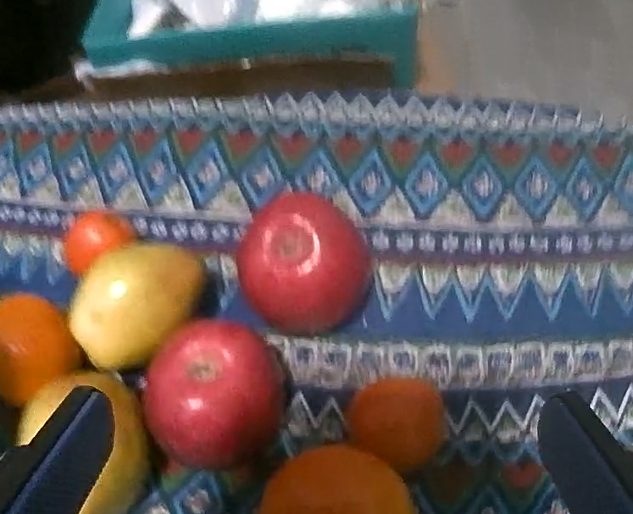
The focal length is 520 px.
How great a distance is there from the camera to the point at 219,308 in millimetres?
307

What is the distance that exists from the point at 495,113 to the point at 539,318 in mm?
148

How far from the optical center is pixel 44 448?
0.275 feet

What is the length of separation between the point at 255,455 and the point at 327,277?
10.0 cm

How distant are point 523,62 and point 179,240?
91.3 cm

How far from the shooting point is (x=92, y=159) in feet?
1.17

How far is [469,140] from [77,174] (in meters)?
0.28

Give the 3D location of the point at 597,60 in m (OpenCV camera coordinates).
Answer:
(0.620, -0.433, 0.976)

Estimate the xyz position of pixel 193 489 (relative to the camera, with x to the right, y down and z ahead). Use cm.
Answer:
(-6.4, 12.0, 24.7)

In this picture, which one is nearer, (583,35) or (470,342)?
(470,342)

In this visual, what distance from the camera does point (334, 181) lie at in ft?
1.11

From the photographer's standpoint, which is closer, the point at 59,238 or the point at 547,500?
the point at 547,500

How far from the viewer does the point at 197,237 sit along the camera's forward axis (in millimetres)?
330

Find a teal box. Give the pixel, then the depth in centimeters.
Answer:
(254, 40), 48.1 centimeters

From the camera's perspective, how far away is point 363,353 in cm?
28.5

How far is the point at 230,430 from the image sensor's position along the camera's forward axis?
0.727 feet

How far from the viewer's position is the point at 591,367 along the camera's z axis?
256mm

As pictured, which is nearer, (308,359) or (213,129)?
(308,359)
